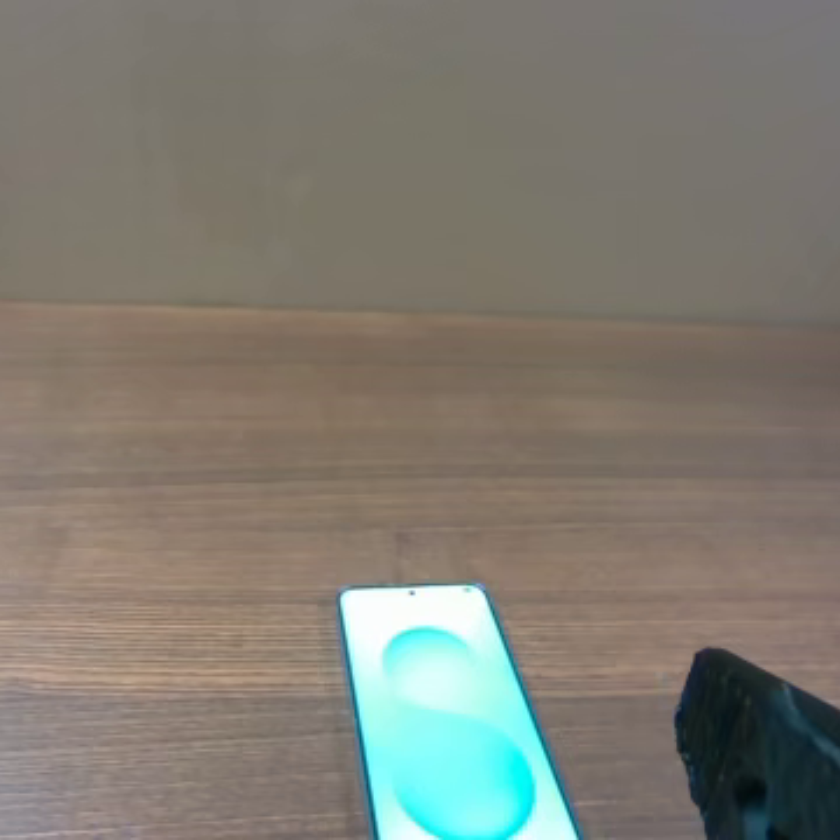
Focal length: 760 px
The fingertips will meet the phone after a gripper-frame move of 2 in to the right, 6 in down and 5 in forward.
